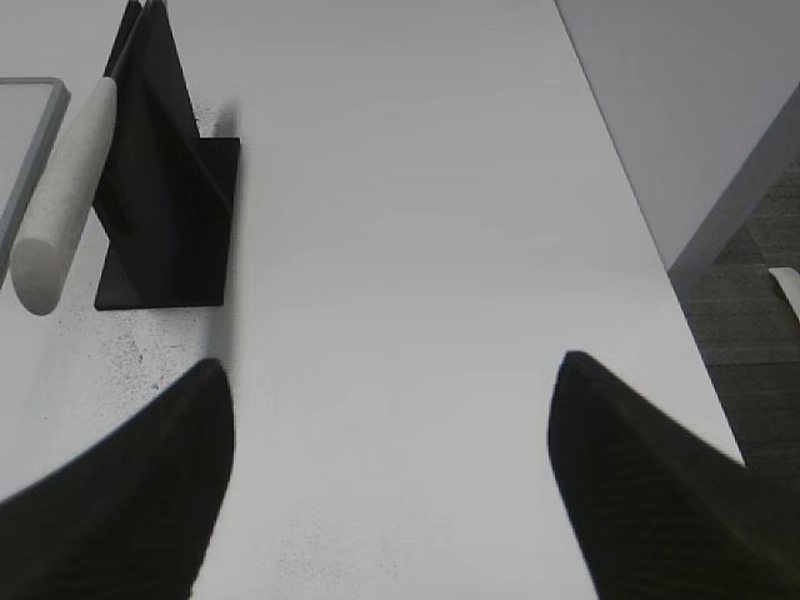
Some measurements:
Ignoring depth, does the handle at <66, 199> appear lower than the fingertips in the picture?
no
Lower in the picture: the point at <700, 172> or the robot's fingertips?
the robot's fingertips
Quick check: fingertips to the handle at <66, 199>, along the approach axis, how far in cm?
14.7cm
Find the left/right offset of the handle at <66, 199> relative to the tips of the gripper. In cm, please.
13.2cm to the left
